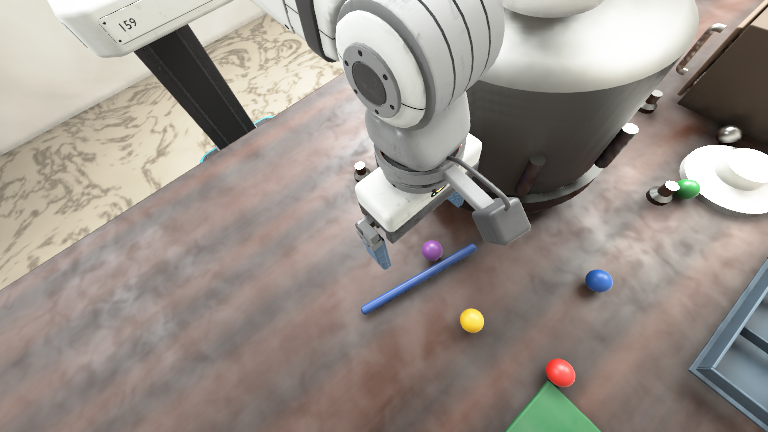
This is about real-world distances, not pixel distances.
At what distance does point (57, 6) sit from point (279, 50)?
1.628m

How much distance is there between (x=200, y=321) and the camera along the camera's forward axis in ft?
1.371

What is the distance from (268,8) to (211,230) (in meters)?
0.387

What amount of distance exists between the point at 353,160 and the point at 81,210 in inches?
70.03

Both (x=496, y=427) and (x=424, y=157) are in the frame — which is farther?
(x=496, y=427)

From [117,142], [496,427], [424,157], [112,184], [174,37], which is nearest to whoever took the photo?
[424,157]

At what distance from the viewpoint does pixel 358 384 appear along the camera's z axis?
0.361 metres

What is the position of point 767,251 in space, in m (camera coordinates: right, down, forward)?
(0.484, 0.045, 0.382)

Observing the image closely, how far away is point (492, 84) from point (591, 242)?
0.282 m

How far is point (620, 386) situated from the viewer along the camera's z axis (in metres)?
0.333

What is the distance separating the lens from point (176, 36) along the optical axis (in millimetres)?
838

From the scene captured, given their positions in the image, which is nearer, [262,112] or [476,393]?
[476,393]

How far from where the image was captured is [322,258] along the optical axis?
1.452 ft

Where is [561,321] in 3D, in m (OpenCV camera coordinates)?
(0.217, 0.129, 0.369)

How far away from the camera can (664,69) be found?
25.4 cm

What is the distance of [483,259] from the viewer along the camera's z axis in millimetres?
416

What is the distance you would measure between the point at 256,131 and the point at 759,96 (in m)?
0.789

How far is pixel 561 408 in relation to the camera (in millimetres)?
323

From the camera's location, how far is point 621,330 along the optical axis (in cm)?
35.8

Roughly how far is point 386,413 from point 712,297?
413 mm

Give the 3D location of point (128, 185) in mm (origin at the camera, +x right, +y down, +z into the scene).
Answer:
(-1325, -158, 1567)

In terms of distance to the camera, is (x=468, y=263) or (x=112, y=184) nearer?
(x=468, y=263)

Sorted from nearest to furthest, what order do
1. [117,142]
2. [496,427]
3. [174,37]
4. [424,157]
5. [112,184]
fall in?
[424,157] < [496,427] < [174,37] < [112,184] < [117,142]
